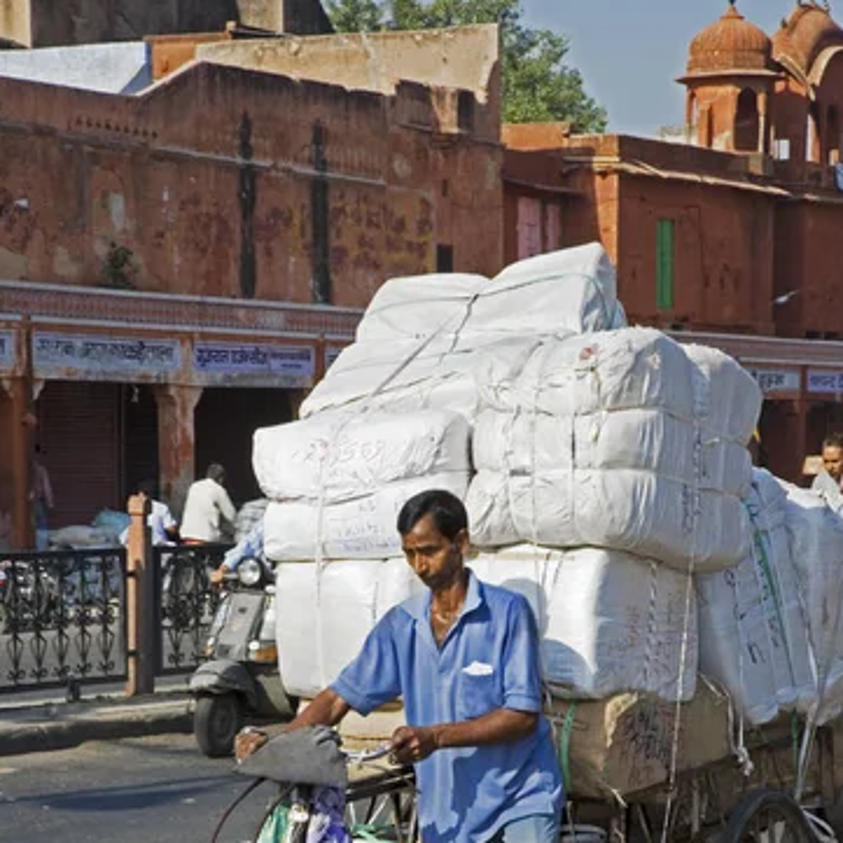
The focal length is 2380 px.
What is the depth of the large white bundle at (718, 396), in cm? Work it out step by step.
Edge pixels: (714, 347), (743, 446)
True span ≈ 29.4 cm
Span in pixels = sqrt((743 - 714)^2 + (446 - 347)^2) = 103 px
Depth = focal length * true span / span in pixels = 2380 * 29.4 / 103 = 679.3 cm
